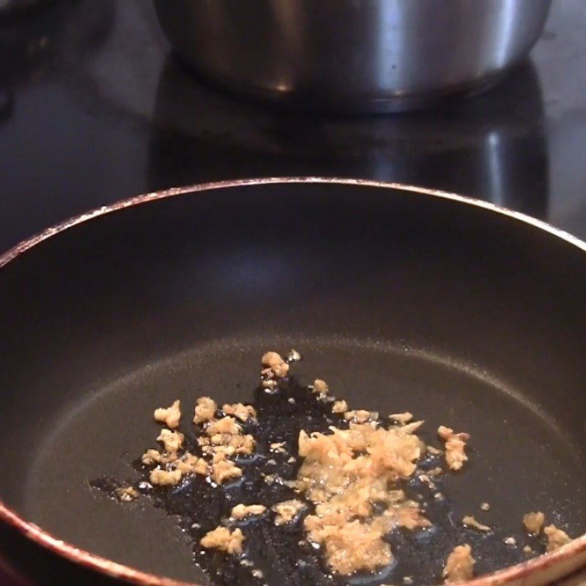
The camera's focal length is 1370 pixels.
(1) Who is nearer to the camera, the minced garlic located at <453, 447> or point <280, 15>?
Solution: the minced garlic located at <453, 447>
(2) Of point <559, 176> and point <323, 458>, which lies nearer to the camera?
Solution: point <323, 458>
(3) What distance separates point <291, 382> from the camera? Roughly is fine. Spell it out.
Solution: forty-seven centimetres
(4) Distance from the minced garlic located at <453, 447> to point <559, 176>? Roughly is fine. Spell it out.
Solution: fifteen centimetres
